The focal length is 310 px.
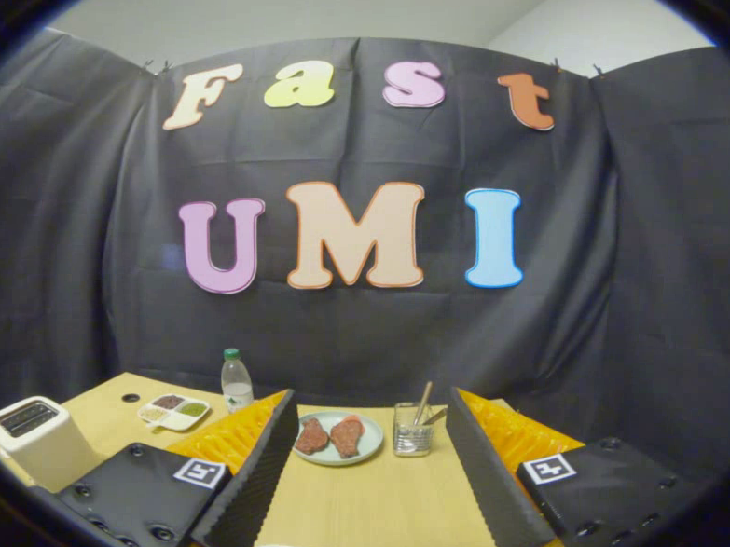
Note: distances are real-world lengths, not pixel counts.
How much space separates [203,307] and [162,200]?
42.9 cm

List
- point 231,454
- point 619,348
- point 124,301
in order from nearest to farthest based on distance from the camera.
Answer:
point 231,454 < point 619,348 < point 124,301

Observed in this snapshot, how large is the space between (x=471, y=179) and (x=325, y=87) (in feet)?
1.95

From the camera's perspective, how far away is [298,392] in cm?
83.0

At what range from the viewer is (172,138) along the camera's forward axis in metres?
0.82

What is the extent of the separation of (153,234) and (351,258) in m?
0.66

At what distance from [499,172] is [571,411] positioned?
96.9 centimetres

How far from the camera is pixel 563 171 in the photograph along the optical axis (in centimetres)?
80.0

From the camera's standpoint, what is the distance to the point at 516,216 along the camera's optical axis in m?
0.81

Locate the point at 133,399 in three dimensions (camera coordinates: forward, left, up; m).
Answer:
(0.581, 0.637, -0.386)

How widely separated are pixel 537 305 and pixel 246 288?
2.775 ft

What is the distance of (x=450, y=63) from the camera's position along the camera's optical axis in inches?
32.01

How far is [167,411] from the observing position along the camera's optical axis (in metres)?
0.55

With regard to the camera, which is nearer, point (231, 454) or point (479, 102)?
point (231, 454)

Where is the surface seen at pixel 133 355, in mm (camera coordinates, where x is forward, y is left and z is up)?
(789, 799, -315)

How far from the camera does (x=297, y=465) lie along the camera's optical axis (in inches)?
18.37

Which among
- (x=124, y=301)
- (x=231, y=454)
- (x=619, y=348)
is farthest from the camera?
(x=124, y=301)

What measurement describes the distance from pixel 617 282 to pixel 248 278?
116.4cm

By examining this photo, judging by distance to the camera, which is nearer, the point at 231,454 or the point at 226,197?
the point at 231,454

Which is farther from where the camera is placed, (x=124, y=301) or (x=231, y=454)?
(x=124, y=301)

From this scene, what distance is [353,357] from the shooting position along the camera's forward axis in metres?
0.82

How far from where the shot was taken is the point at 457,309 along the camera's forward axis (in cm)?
81.4

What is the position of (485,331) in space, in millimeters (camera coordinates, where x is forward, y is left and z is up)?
(810, -342, -189)
